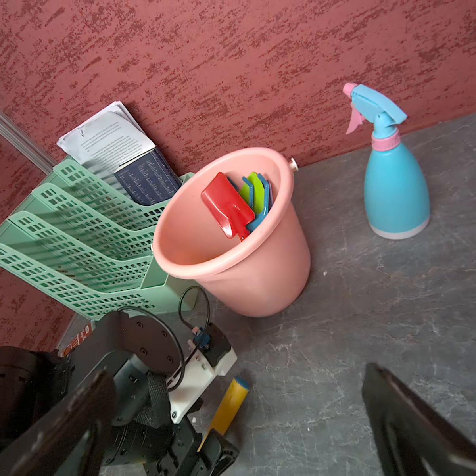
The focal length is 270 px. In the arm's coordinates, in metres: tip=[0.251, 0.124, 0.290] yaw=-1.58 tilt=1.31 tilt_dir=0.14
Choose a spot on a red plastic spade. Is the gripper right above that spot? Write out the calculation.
Red plastic spade: at (234, 215)
Spot straight below the gripper: below the image
Gap right in the image ≈ -0.094 m
Gap up in the image ≈ 0.303 m
Image right, in the arm's axes = (cos(yaw), sin(yaw)) = (cos(-1.58), sin(-1.58)) = (-0.009, -1.000)
Image up, in the arm's axes = (-sin(yaw), cos(yaw)) = (1.000, -0.009)
Move = gap right * image right + gap up * image up = -0.094 * (-0.009, -1.000) + 0.303 * (1.000, -0.009) = (0.304, 0.091) m
Target = tip + move = (0.251, 0.124) + (0.304, 0.091) = (0.555, 0.215) m
Length of the move = sqrt(0.304^2 + 0.091^2) = 0.317 m
Lined up (within 0.02 m)? 0.317 >= 0.02, so no
